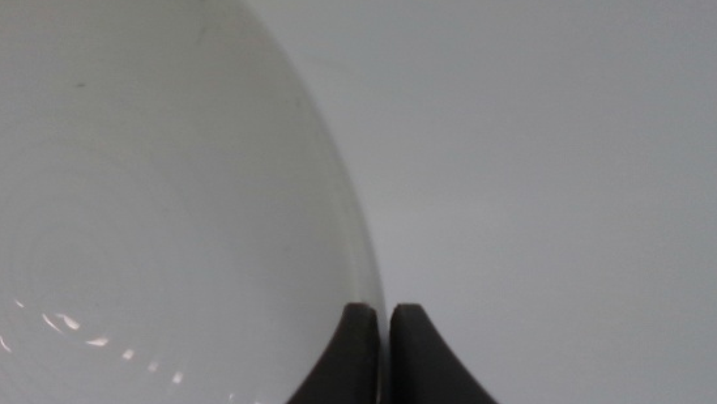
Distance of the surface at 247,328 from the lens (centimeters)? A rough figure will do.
Approximately 15 centimeters

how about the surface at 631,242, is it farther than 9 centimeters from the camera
Yes

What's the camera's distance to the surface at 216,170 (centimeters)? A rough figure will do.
Approximately 14 centimeters

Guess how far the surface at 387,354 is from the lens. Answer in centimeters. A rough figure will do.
Approximately 11 centimeters

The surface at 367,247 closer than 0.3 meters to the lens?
Yes

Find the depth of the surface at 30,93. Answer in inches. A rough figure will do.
Approximately 6 inches

